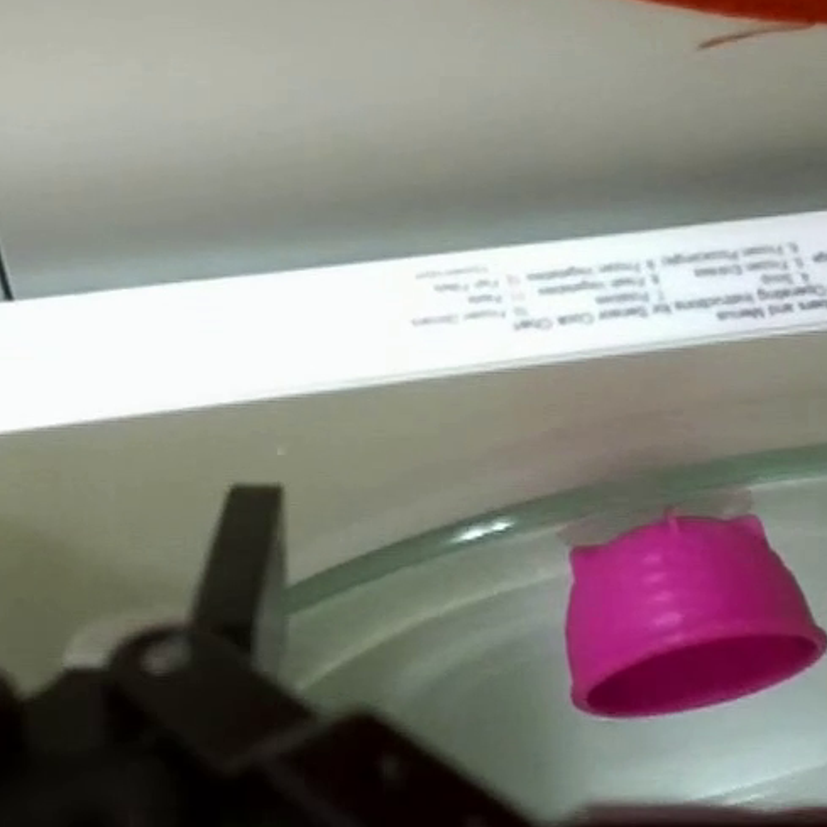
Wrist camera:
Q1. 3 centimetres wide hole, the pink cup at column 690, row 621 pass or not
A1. no

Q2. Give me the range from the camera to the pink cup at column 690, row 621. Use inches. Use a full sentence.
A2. The camera is separated from the pink cup at column 690, row 621 by 10.5 inches.

